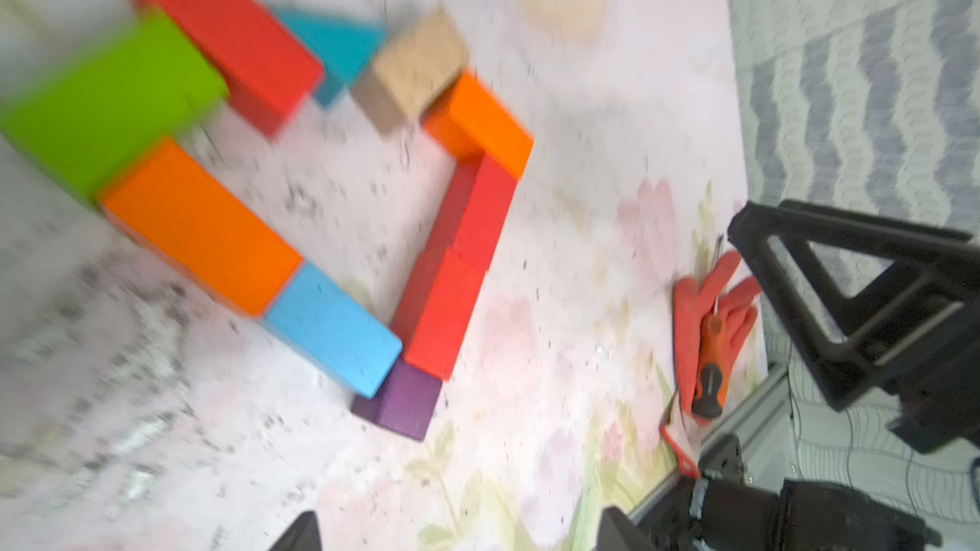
**Question:** Can u tell how long the green brick near (110, 98) is
In centimeters, please. Digits only.
**Answer:** 6.3

**Question:** What is the longest measurement of the light blue brick near (333, 333)? In centimeters, please. Digits only.
**Answer:** 5.8

**Question:** Order the orange brick near (203, 225) and the purple cube near (401, 398) by distance to the camera: which is closest?
**Answer:** orange brick

